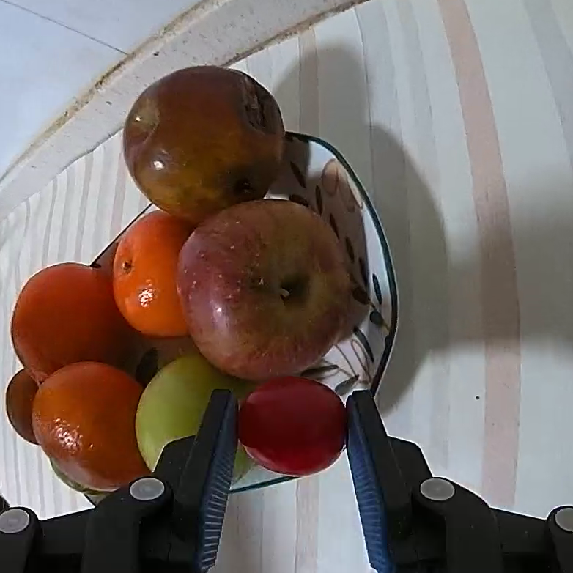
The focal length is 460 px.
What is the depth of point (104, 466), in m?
0.172
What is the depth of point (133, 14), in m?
0.226
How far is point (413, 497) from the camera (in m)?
0.075
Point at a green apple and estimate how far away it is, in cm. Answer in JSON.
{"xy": [176, 406], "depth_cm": 15.6}
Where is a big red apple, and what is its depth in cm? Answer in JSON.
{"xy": [268, 289], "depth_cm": 13.9}
